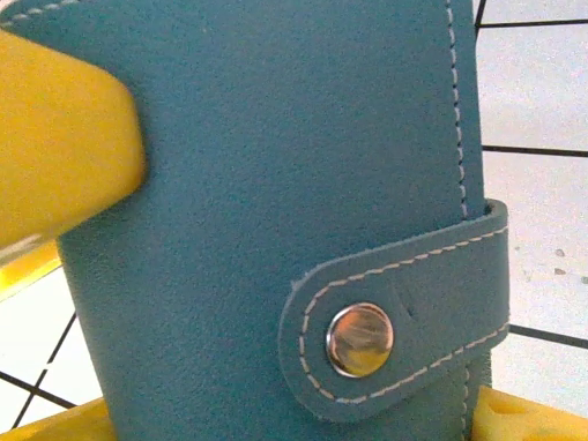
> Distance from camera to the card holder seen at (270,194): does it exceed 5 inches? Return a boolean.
false
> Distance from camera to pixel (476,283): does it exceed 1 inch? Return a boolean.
true
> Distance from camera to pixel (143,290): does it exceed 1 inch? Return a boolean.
true
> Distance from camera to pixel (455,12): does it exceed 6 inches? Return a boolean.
false
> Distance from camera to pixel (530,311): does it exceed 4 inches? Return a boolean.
true
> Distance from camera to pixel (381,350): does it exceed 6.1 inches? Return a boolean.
false
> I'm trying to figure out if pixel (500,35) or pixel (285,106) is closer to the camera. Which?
pixel (285,106)
